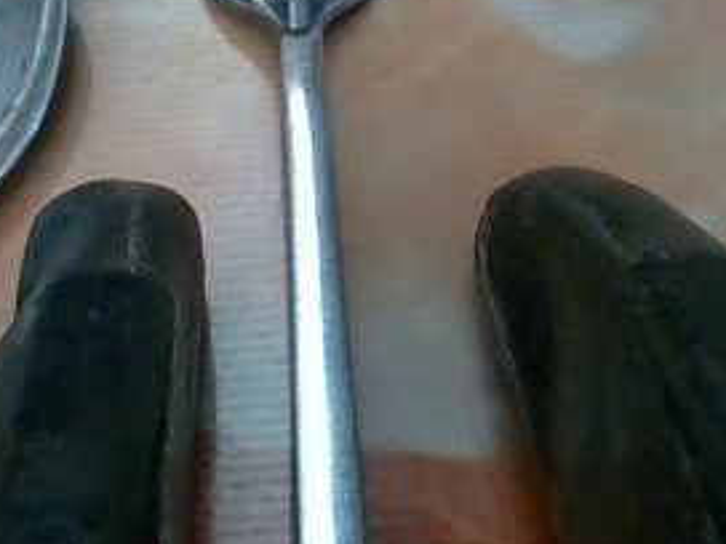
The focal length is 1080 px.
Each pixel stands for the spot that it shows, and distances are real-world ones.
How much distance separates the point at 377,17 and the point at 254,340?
41mm

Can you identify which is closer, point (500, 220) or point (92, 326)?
point (92, 326)

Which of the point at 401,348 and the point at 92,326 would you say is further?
the point at 401,348

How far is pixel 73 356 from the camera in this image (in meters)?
0.077

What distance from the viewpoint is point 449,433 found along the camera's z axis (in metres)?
0.099

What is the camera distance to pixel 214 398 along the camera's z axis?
100mm

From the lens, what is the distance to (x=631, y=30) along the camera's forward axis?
0.123m

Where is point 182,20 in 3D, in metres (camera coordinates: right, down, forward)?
(-0.020, -0.029, 0.120)

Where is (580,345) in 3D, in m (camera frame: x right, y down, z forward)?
(0.017, 0.006, 0.090)

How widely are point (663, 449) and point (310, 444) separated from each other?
32 mm

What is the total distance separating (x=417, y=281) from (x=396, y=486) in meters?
0.020

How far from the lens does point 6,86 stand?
106 millimetres

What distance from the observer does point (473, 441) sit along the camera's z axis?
99 millimetres

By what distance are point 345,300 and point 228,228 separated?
0.015 metres

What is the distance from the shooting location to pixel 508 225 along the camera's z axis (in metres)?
0.106

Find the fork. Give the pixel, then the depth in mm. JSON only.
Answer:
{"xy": [297, 110], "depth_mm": 113}

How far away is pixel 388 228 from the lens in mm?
108
